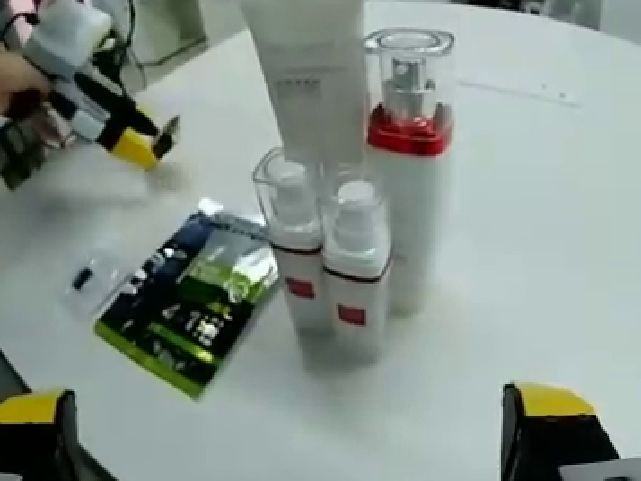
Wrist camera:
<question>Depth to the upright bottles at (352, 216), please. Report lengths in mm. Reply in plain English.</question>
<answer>From the viewpoint of this photo, the upright bottles at (352, 216) is 153 mm away.</answer>
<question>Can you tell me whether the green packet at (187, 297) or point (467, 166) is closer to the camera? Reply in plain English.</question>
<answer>Checking the green packet at (187, 297) against point (467, 166), the one with less depth is the green packet at (187, 297).</answer>
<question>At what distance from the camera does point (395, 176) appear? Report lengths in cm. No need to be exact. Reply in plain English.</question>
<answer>Along the camera's viewing axis, point (395, 176) is 18 cm out.</answer>
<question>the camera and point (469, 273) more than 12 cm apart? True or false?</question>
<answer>True</answer>
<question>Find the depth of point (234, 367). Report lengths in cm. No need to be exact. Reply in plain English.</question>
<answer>Point (234, 367) has a depth from the camera of 23 cm.</answer>
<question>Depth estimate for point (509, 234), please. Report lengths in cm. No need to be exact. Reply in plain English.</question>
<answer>The estimated depth of point (509, 234) from the camera is 28 cm.</answer>
